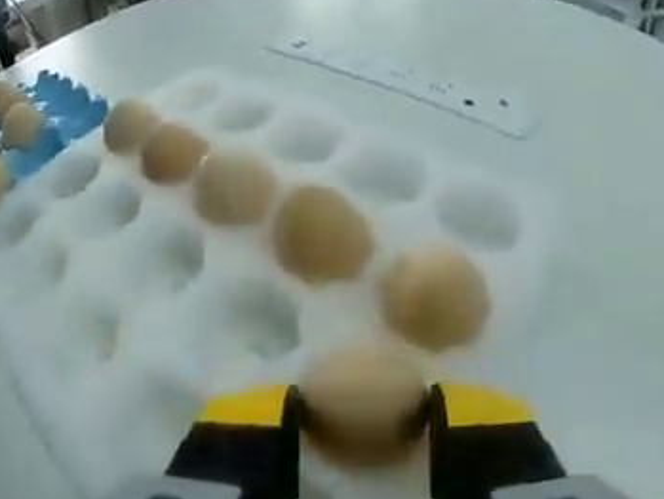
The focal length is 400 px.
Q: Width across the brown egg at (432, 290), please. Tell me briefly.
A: Looks like 38 millimetres.
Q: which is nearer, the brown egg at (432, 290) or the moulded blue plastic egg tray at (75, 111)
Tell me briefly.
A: The brown egg.
